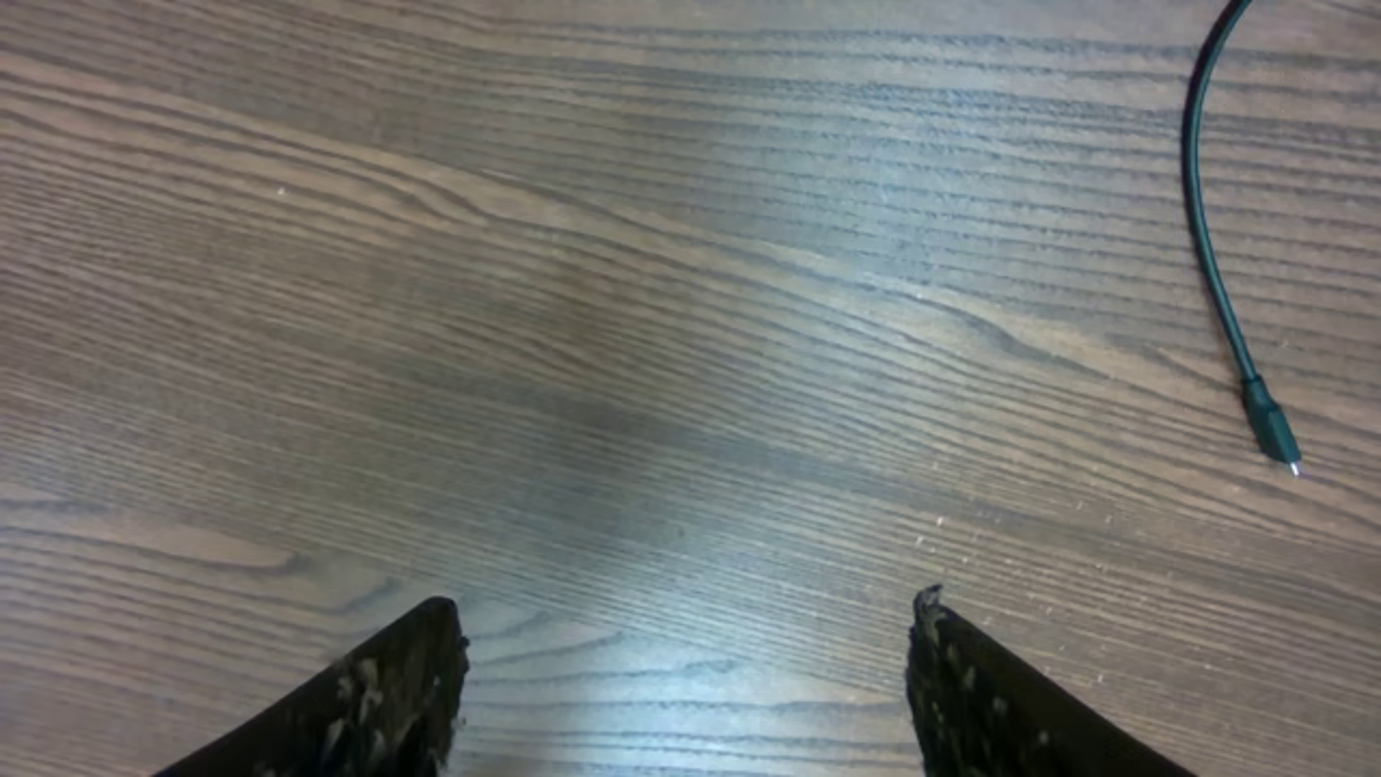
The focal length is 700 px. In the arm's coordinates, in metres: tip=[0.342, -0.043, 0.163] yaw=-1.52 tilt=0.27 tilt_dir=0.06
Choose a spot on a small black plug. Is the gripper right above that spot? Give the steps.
Small black plug: at (1278, 443)
Spot straight below the gripper: (692, 396)
Gap right in the image ≈ 0.221 m
Gap up in the image ≈ -0.014 m
Image right, in the arm's axes = (cos(yaw), sin(yaw)) = (cos(-1.52), sin(-1.52)) = (0.051, -0.999)
Image up, in the arm's axes = (-sin(yaw), cos(yaw)) = (0.999, 0.051)
Move = gap right × image right + gap up × image up = 0.221 × (0.051, -0.999) + (-0.014) × (0.999, 0.051) = (-0.003, -0.221) m
New position = tip + move = (0.342, -0.043) + (-0.003, -0.221) = (0.339, -0.264) m
Distance to move = √((-0.003)² + (-0.221)²) = 0.221 m
Lined up (within 0.02 m)? 0.221 ≥ 0.02, so no
